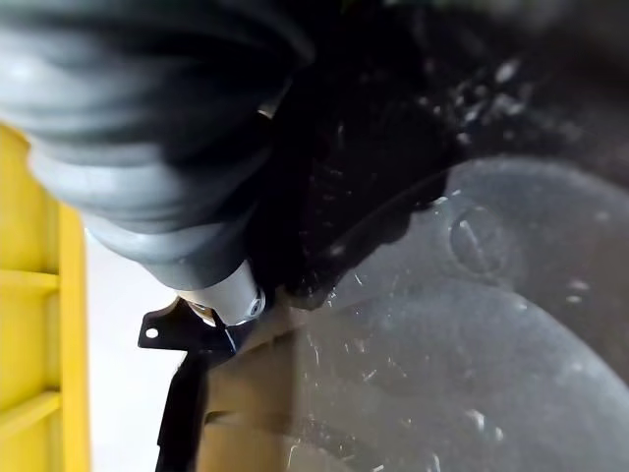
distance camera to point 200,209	7.0 cm
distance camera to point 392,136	10.6 cm
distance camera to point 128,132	5.4 cm
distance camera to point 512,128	9.3 cm
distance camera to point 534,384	8.5 cm
